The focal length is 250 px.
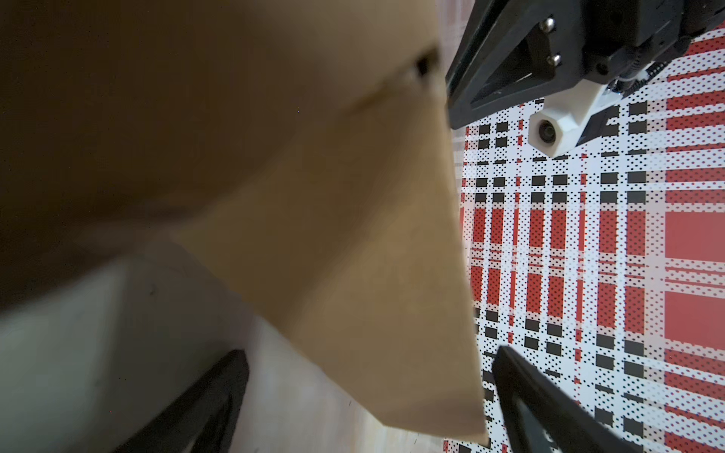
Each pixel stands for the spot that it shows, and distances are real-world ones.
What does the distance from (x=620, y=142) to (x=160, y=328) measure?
636 mm

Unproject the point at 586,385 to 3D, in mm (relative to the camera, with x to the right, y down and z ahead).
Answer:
(370, 261, 427)

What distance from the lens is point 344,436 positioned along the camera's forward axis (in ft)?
0.548

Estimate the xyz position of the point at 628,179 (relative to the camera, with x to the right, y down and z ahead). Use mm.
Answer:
(440, -65, 428)

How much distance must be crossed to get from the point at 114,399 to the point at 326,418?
0.114 m

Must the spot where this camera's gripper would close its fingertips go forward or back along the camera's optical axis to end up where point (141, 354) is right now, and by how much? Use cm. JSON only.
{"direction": "back", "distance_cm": 2.2}

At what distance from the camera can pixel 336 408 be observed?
0.519 feet

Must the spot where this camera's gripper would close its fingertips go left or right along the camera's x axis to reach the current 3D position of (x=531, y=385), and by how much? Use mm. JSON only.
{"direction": "right", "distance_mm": 47}

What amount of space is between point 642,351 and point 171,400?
1.980ft

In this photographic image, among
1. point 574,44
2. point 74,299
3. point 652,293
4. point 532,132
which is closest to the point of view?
point 74,299

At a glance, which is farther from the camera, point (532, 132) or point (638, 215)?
point (638, 215)

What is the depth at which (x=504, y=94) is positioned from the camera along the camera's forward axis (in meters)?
0.159

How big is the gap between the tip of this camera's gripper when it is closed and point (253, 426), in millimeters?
57

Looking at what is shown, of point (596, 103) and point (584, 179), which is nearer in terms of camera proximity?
point (596, 103)

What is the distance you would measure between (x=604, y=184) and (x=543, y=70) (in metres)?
0.425

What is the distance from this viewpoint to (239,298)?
0.098 meters

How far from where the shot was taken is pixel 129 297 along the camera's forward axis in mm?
69

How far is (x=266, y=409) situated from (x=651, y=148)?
0.625 meters

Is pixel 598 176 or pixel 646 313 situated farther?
pixel 598 176

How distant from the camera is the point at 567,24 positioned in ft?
0.431

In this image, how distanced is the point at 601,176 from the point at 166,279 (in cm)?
60.8

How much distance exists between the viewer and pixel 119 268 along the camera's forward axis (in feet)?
0.220

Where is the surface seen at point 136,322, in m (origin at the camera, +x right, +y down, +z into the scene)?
(-0.065, 0.027, 0.071)

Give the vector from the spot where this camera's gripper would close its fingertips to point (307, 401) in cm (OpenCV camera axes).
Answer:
(-3.1, 3.9, 4.0)

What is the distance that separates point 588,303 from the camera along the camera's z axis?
1.438 ft

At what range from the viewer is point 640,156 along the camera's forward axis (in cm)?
42.2

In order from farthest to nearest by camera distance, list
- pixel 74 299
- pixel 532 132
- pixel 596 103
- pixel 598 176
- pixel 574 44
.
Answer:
pixel 598 176
pixel 532 132
pixel 596 103
pixel 574 44
pixel 74 299
